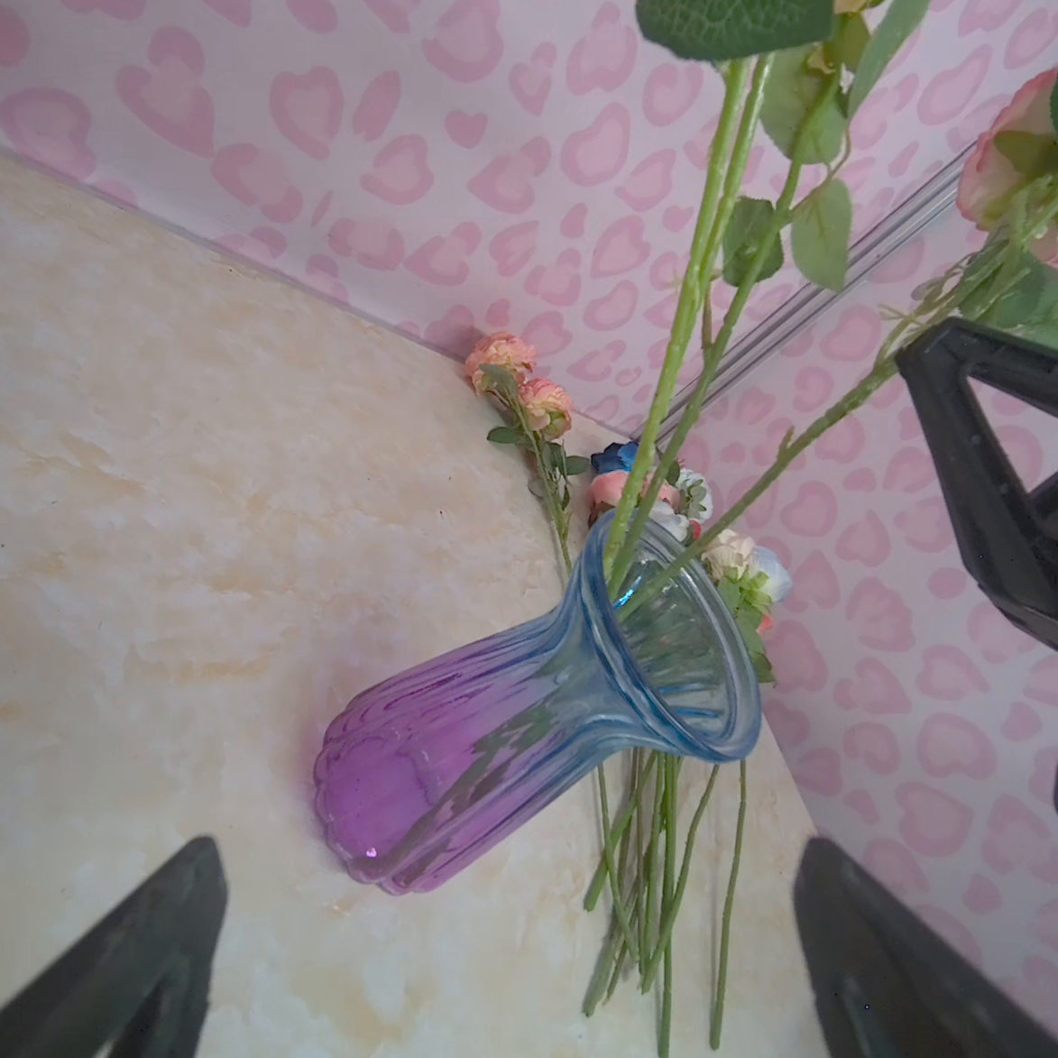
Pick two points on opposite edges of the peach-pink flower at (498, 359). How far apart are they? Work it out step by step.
Real size ≈ 7.6 cm
Edge pixels: (465, 370), (533, 348)
Size in pixels = √((533 − 465)² + (370 − 348)²) = 71 px
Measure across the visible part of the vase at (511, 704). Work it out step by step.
Real size ≈ 22.6 cm
Edge pixels: (315, 788), (730, 612)
Size in pixels = √((730 − 315)² + (788 − 612)²) = 451 px
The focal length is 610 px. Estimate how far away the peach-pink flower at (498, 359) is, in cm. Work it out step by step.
Depth = focal length × real size / size in pixels = 610 × 7.6 / 71 = 65.3 cm
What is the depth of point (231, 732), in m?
0.32
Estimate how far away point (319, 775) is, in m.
0.33
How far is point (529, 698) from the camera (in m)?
0.25
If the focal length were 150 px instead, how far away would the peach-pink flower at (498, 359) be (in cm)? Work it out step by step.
Depth = focal length × real size / size in pixels = 150 × 7.6 / 71 = 16.1 cm
